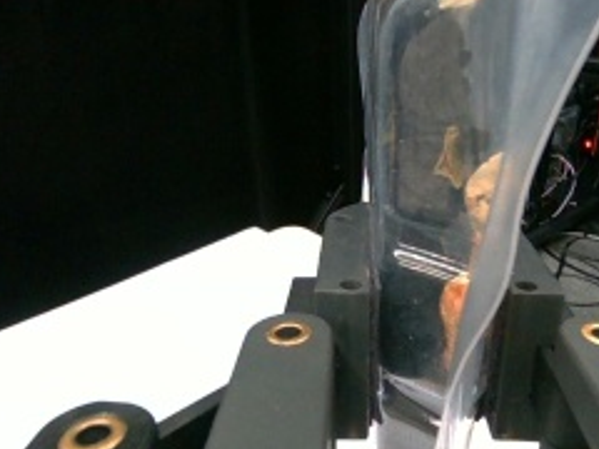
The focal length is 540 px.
Prompt: As seen in the photo, which lies farther from the camera: the spot at pixel [255, 23] or the spot at pixel [585, 333]?
(A) the spot at pixel [255, 23] (B) the spot at pixel [585, 333]
Response: A

Prompt: As seen in the photo, which lies farther from the camera: the spot at pixel [405, 56] or the spot at pixel [198, 88]?
(A) the spot at pixel [405, 56] (B) the spot at pixel [198, 88]
Response: B

Prompt: As seen in the photo, which lies farther from the camera: the spot at pixel [230, 328] or the spot at pixel [53, 253]?
(A) the spot at pixel [230, 328] (B) the spot at pixel [53, 253]
Response: B

Prompt: Can you tell how far the spot at pixel [330, 300] is from the camera?
(A) 0.12 metres (B) 0.17 metres (C) 0.06 metres (D) 0.08 metres
Response: D

Prompt: I'm wondering how far the spot at pixel [330, 300] is from the spot at pixel [230, 328].
(A) 0.39 metres (B) 0.68 metres
Response: A

